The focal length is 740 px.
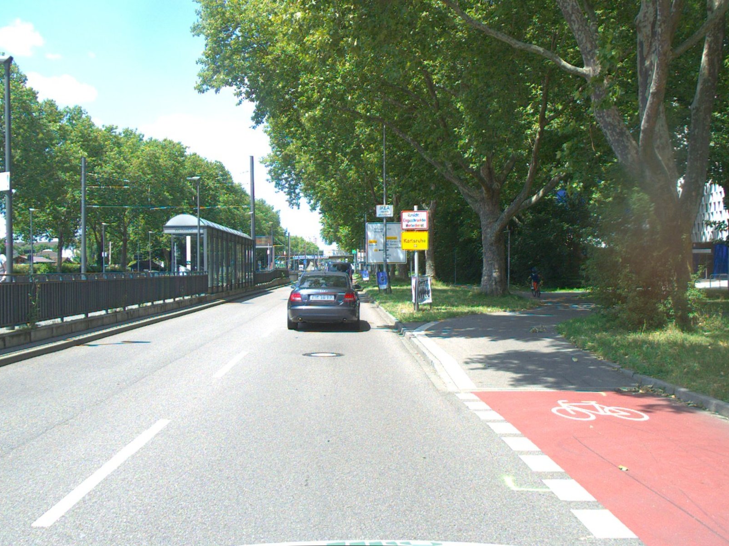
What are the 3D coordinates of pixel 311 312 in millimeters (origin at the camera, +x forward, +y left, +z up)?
(17340, 1245, -892)

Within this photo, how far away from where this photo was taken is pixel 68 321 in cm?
1507

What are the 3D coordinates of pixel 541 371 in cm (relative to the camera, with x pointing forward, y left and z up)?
(1113, -267, -141)

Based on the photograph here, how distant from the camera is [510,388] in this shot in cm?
1008

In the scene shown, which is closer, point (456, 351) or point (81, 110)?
point (456, 351)

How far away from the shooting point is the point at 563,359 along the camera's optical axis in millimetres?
12129

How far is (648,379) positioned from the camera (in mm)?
10215

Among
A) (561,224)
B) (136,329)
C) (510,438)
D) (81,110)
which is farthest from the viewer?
(81,110)

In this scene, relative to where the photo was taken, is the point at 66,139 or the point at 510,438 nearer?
the point at 510,438

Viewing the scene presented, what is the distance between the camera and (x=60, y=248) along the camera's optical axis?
257 ft

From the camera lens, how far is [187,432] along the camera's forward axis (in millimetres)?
6799

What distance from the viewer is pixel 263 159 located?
2696 inches

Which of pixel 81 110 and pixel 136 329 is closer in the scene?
pixel 136 329

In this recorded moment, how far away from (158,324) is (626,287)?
11459mm

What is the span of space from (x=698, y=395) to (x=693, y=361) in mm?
1919

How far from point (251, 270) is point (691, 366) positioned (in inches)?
1486

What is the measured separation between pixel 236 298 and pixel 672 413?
92.3 feet

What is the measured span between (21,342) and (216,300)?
18.3 meters

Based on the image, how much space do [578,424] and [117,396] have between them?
17.1 ft

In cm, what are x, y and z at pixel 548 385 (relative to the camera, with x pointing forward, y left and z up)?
(1018, -253, -148)

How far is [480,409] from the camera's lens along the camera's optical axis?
828 centimetres

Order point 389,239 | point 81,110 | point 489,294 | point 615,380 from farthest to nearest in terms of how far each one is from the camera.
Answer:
point 81,110 > point 389,239 > point 489,294 > point 615,380

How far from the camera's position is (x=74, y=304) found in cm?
1540
